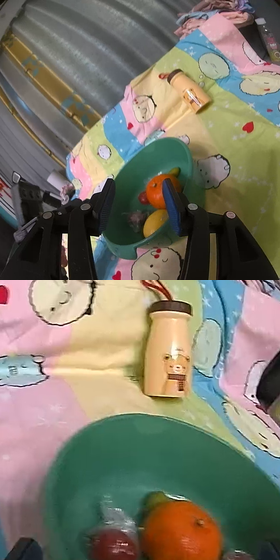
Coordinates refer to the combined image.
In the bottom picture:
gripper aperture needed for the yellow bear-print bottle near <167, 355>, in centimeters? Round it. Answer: Approx. 7 centimeters
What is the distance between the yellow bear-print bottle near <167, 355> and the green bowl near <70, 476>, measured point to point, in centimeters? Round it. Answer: Approx. 27 centimeters
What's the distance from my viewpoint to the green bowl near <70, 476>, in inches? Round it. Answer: Approx. 8 inches
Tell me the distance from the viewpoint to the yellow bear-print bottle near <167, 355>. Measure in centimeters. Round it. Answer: Approx. 42 centimeters
